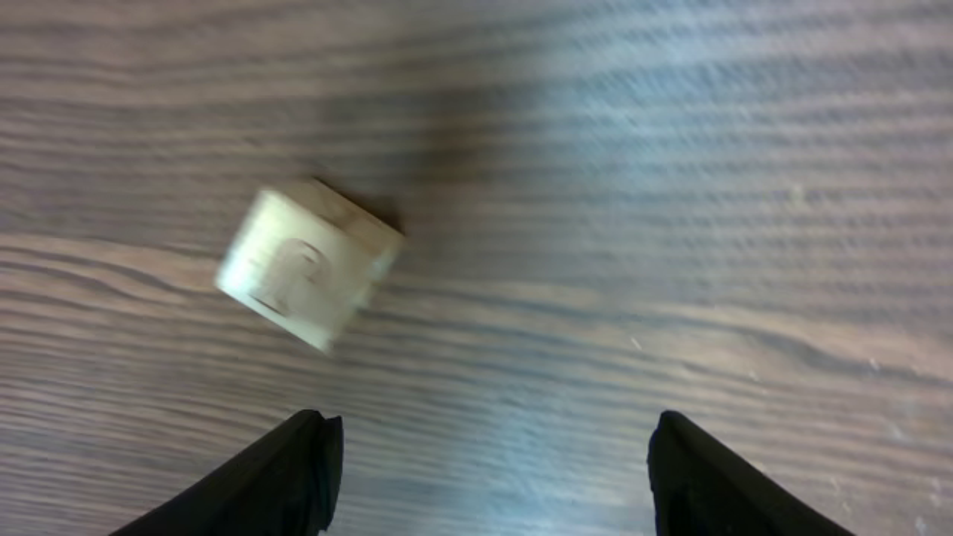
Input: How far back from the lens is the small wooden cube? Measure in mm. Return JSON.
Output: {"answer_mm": 115}
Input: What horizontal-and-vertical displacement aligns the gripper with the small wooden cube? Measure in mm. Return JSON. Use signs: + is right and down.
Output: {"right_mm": -38, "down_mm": -25}
